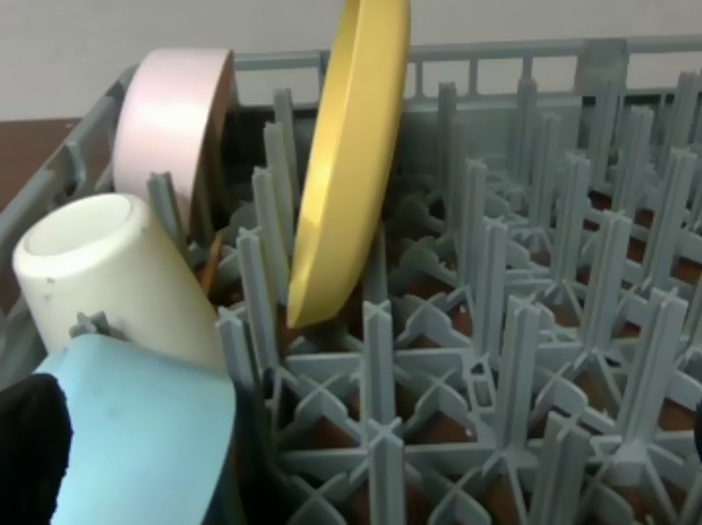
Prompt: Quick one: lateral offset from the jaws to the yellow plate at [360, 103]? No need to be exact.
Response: left 4mm

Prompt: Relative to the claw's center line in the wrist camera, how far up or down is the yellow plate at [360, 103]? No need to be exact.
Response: up 8mm

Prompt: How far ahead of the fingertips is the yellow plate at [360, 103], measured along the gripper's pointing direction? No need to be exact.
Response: 144mm

